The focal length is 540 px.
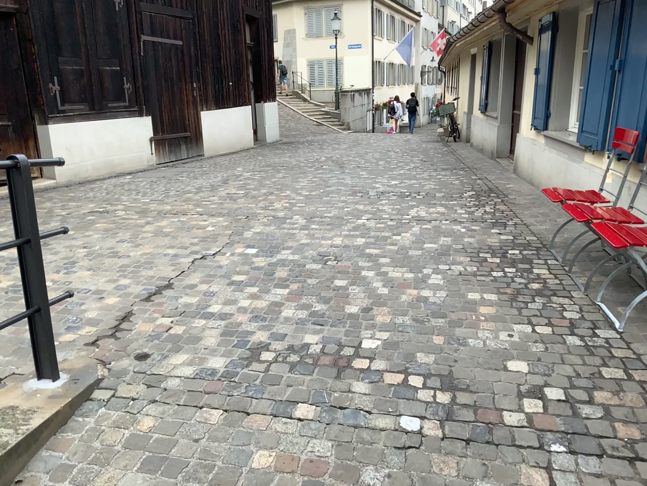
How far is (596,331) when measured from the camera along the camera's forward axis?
2764mm

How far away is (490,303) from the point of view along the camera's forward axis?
3.14 m

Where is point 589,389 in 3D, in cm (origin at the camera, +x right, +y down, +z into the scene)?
(115, 62, 228)

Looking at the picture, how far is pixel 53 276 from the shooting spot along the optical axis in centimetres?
386

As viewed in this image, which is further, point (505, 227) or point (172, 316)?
point (505, 227)

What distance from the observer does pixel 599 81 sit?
172 inches

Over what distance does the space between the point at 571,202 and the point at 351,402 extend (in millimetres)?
2426

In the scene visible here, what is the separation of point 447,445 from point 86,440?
1367 millimetres

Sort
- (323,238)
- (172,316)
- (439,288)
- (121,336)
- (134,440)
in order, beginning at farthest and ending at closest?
(323,238), (439,288), (172,316), (121,336), (134,440)

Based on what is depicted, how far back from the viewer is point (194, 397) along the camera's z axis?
7.58 feet

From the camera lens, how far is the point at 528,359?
2.53 metres

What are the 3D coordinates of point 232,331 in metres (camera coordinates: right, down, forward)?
(-0.46, 0.48, 2.91)

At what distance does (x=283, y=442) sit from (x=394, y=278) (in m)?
1.79

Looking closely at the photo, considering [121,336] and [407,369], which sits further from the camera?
[121,336]

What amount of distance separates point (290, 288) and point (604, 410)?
1920 millimetres

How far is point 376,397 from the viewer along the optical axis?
2277 mm

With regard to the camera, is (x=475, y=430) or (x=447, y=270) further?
(x=447, y=270)

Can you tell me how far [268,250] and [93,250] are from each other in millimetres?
1432

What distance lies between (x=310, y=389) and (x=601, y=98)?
11.5 feet

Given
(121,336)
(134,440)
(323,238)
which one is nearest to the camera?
(134,440)

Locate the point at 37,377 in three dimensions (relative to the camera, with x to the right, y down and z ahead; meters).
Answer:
(-1.23, 0.59, 2.37)

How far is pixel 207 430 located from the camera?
6.88 feet

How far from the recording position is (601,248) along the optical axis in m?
4.04
